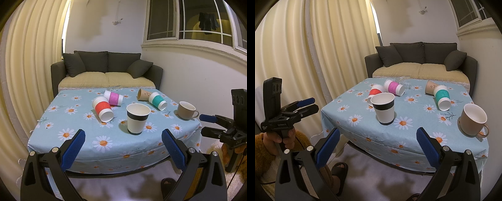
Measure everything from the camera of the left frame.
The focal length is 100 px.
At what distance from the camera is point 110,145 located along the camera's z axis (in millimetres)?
264

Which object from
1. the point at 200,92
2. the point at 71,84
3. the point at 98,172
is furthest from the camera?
the point at 71,84

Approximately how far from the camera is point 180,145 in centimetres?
7.0

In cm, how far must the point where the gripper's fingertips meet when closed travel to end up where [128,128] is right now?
19.1

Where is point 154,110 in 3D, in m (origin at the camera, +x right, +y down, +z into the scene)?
(0.163, 0.034, 0.482)

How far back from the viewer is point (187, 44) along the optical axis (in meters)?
0.63

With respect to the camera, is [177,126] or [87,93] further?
[87,93]

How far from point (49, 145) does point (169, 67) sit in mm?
1215

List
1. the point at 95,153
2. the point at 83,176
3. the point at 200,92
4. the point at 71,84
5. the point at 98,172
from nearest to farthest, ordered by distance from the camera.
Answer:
the point at 95,153 → the point at 98,172 → the point at 83,176 → the point at 200,92 → the point at 71,84

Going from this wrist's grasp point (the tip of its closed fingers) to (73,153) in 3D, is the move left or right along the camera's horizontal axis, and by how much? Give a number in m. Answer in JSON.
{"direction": "left", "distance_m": 0.050}

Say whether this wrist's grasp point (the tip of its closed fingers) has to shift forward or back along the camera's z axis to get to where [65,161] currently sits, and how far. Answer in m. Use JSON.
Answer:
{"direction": "back", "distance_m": 0.071}

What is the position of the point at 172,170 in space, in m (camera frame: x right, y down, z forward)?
(0.368, 0.512, 0.522)

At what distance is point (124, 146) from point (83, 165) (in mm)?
171

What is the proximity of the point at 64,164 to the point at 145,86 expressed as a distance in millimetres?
1097

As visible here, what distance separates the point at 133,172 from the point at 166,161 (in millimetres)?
282

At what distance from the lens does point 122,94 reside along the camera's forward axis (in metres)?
0.62

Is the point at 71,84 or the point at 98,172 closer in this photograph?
the point at 98,172

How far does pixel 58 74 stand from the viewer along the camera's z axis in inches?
31.18

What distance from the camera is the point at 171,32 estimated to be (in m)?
0.80

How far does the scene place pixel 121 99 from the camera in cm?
45.6

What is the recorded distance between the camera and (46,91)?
0.92m

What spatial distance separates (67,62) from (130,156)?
111.8cm

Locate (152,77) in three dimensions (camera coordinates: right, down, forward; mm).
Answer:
(372, -334, 1171)

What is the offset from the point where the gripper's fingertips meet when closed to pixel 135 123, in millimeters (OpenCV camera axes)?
(35, 26, 154)

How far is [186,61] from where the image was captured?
2.390 ft

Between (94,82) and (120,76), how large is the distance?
0.35m

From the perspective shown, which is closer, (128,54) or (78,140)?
(78,140)
